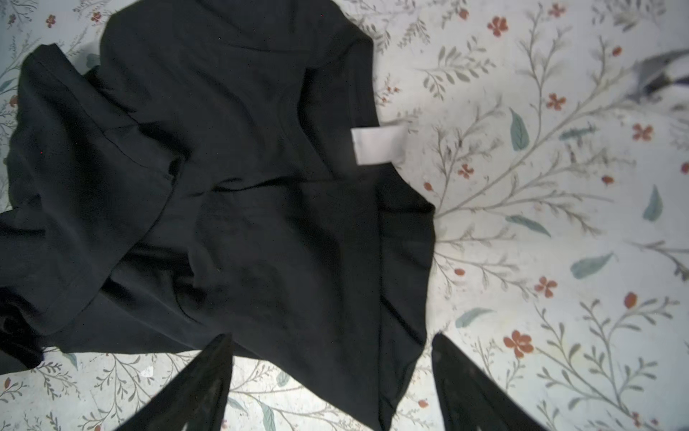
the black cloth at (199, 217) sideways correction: left: 12.9 cm
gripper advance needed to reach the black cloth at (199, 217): 14.9 cm
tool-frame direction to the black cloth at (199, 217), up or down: down
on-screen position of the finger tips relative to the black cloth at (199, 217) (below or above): below
